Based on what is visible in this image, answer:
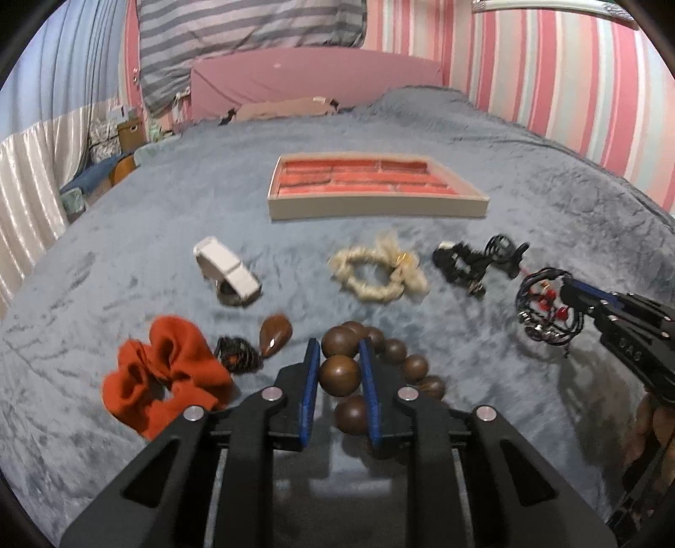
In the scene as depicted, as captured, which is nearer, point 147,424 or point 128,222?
point 147,424

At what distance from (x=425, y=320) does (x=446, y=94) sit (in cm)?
192.8

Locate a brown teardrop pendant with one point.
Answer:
(274, 334)

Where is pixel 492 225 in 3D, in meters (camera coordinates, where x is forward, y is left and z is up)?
(0.354, -0.242, 0.080)

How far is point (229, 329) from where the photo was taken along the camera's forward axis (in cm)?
20.0

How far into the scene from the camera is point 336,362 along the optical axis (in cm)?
10.6

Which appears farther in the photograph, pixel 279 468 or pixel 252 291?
pixel 252 291

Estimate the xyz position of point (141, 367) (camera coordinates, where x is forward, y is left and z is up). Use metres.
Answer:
(0.129, 0.131, -0.061)

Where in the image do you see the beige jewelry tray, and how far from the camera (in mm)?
[375, 208], 336 mm

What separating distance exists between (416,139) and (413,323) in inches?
35.39

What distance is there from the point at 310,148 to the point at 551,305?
0.670 m

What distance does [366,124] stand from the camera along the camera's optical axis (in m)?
1.071

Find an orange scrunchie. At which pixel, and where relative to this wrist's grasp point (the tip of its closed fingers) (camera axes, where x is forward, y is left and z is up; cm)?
(165, 379), offset (0.8, 11.9, -3.6)

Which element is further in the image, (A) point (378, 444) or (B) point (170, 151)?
(B) point (170, 151)

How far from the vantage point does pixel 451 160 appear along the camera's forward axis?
2.127 feet

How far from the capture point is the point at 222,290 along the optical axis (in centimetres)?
22.8

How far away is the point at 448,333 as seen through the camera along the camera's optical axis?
0.201m

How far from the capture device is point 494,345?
189 mm

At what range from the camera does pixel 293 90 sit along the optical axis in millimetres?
1521

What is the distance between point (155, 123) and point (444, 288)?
7.820 ft

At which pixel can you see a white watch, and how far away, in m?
(228, 272), 0.216 m

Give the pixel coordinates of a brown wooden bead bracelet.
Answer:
(339,374)
